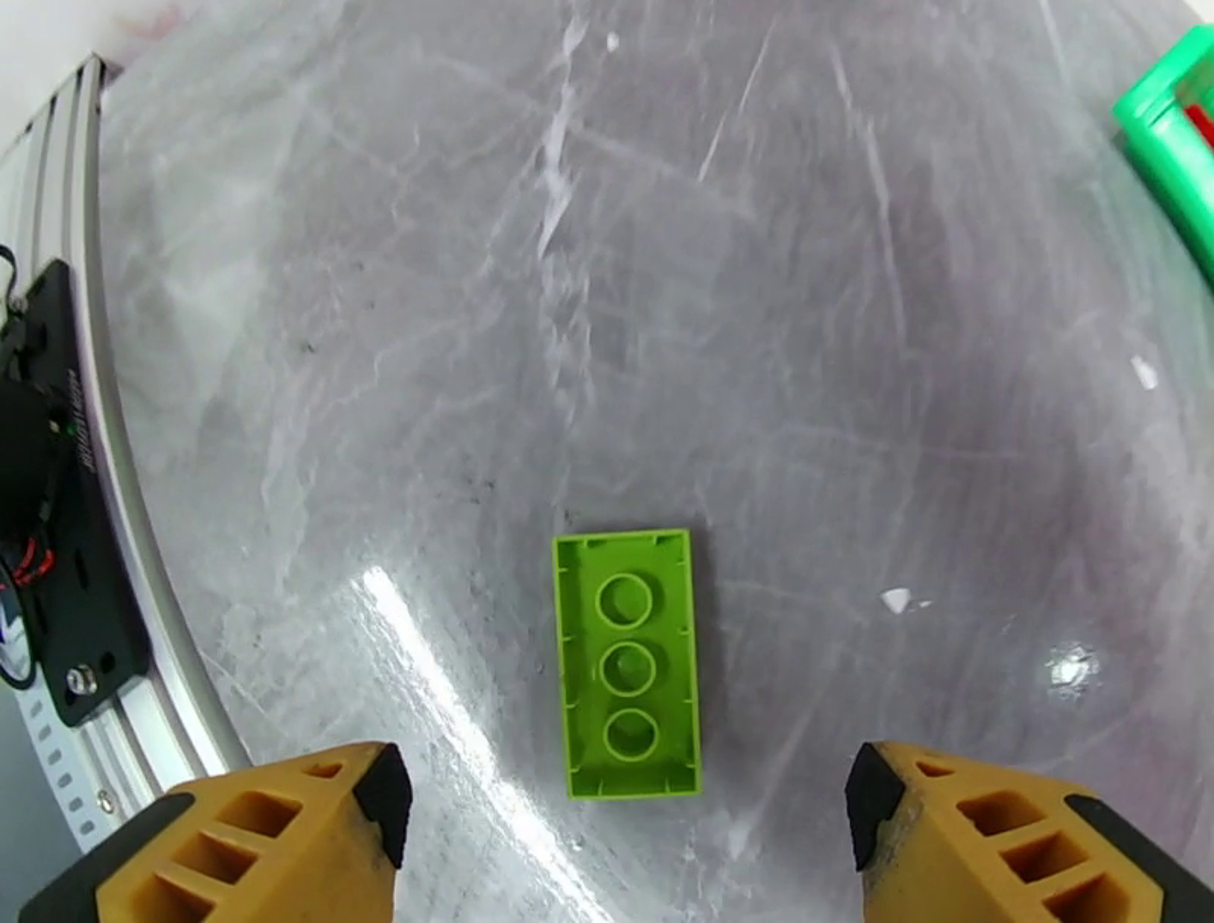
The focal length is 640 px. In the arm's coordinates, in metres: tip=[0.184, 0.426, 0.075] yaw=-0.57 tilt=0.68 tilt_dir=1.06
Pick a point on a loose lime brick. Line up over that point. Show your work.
Loose lime brick: pixel (629, 662)
Where the gripper would land: (643, 719)
Error right in the image ≈ -0.003 m
Error up in the image ≈ 0.014 m
Image right, in the arm's axes = (cos(yaw), sin(yaw)) = (cos(-0.57), sin(-0.57)) = (0.842, -0.540)
Image up, in the arm's axes = (-sin(yaw), cos(yaw)) = (0.540, 0.842)
Move = error right × image right + error up × image up = -0.003 × (0.842, -0.540) + 0.014 × (0.540, 0.842) = (0.005, 0.013) m
Goal = tip + move = (0.184, 0.426) + (0.005, 0.013) = (0.189, 0.439) m
Distance to move = √(0.005² + 0.013²) = 0.014 m
Lined up before the move (within 0.02 m)? 0.014 < 0.02, so yes
